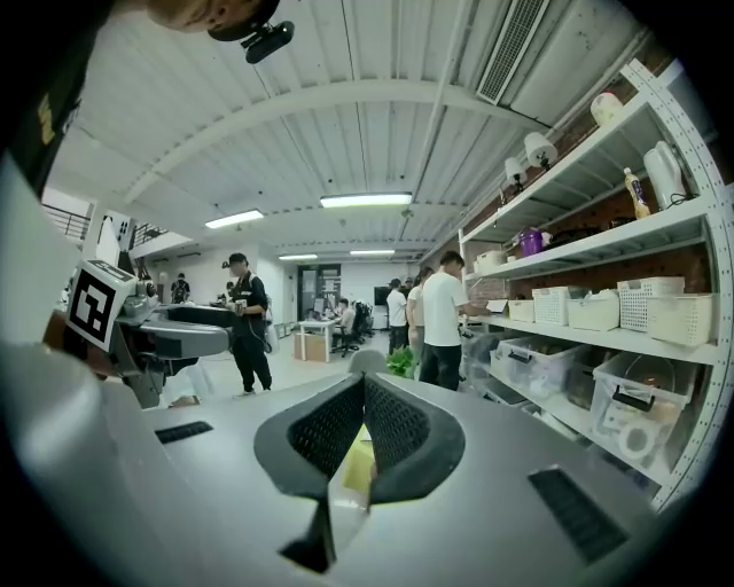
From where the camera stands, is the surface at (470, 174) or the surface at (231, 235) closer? When the surface at (470, 174) and the surface at (231, 235) are compared by distance to the camera, the closer is the surface at (470, 174).
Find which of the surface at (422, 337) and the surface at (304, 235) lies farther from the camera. Of the surface at (422, 337) and the surface at (304, 235), the more distant from the viewpoint is the surface at (304, 235).
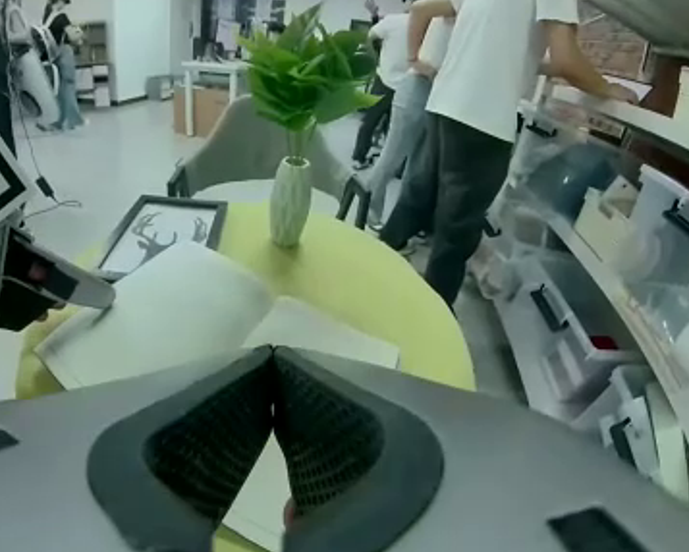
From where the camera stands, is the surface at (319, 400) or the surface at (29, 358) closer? When the surface at (319, 400) and the surface at (29, 358) are compared by distance to the camera, the closer is the surface at (319, 400).
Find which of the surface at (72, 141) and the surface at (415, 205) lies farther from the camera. Of the surface at (72, 141) and the surface at (415, 205), the more distant from the viewpoint is the surface at (72, 141).
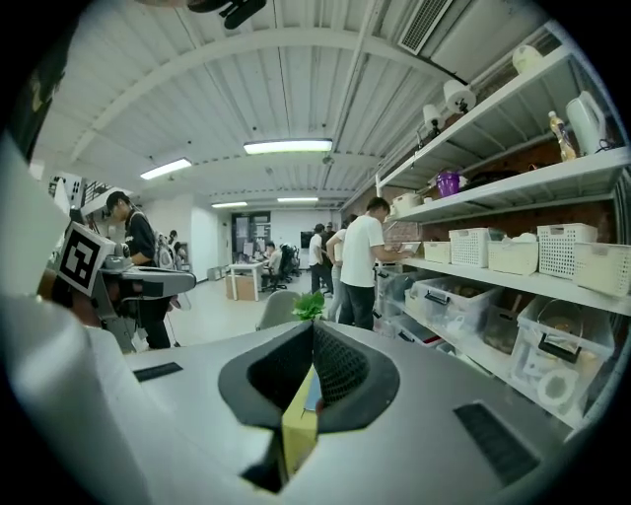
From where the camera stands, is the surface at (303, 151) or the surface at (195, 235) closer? When the surface at (303, 151) and the surface at (195, 235) are compared by distance to the camera, the closer is the surface at (303, 151).
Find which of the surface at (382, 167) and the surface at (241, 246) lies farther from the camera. Of the surface at (382, 167) and the surface at (241, 246), the more distant from the viewpoint is the surface at (241, 246).
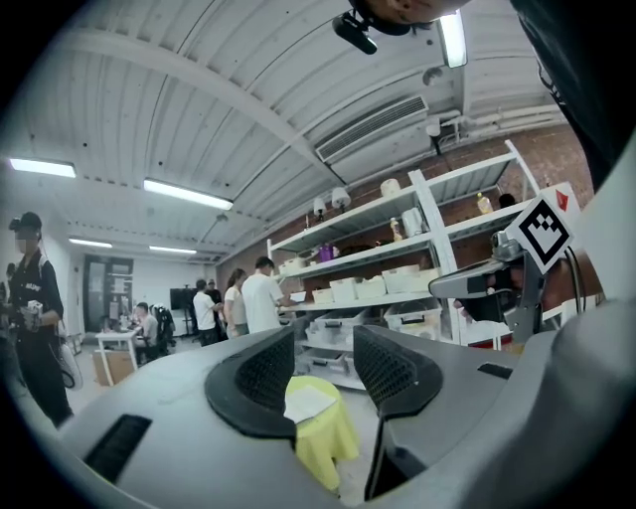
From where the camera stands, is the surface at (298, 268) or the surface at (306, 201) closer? When the surface at (298, 268) and the surface at (306, 201) are compared by distance to the camera, the closer is the surface at (298, 268).
